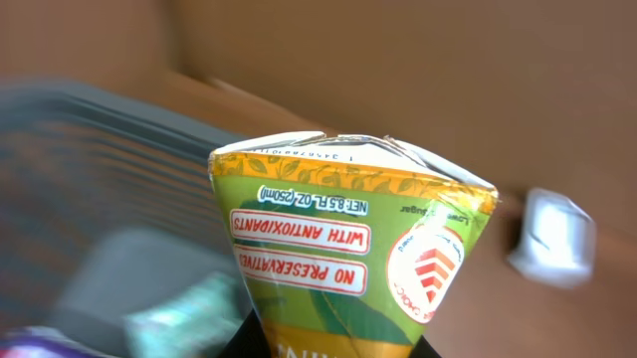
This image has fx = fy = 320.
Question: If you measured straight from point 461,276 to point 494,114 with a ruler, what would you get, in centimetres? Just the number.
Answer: 28.3

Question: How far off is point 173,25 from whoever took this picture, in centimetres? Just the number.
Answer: 68.0

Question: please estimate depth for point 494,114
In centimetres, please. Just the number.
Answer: 54.7

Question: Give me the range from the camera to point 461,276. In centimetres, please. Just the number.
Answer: 55.2

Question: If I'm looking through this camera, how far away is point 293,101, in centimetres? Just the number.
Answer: 70.9

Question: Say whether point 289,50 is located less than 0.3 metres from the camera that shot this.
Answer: no

